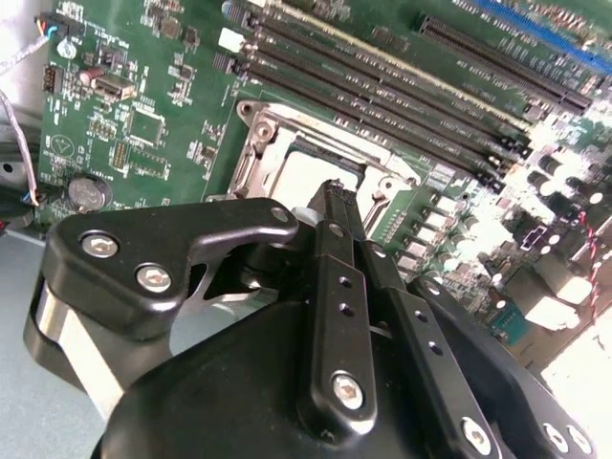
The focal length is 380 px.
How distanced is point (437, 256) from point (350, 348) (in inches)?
6.68

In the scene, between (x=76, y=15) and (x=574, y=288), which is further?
(x=574, y=288)

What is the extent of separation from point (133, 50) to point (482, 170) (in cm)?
18.3

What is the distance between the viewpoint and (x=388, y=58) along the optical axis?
16.6cm

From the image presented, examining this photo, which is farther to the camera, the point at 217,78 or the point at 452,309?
the point at 217,78

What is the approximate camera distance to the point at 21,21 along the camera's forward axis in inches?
7.26

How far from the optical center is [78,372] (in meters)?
0.071

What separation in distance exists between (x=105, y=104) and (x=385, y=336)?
179 mm

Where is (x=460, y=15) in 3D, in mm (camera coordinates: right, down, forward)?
(69, -93, 166)

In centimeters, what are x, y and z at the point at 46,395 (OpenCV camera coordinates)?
(-11.0, 7.2, 15.9)

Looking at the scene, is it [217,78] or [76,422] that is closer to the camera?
[76,422]

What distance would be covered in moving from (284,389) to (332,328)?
1.6 cm

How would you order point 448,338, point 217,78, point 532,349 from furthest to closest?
1. point 532,349
2. point 217,78
3. point 448,338

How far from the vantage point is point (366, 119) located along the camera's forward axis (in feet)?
0.606

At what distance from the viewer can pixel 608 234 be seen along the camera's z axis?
200 mm

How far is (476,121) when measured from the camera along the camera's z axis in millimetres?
184

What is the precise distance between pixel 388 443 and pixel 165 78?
0.181 m

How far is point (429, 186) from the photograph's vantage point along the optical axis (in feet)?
0.676

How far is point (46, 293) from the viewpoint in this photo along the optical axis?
0.235 feet

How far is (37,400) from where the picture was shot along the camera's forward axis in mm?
156

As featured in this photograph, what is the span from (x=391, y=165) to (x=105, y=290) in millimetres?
161

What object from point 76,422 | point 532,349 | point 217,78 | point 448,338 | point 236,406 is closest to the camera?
point 236,406

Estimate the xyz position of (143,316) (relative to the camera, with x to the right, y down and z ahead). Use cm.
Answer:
(-2.9, 1.6, 6.7)
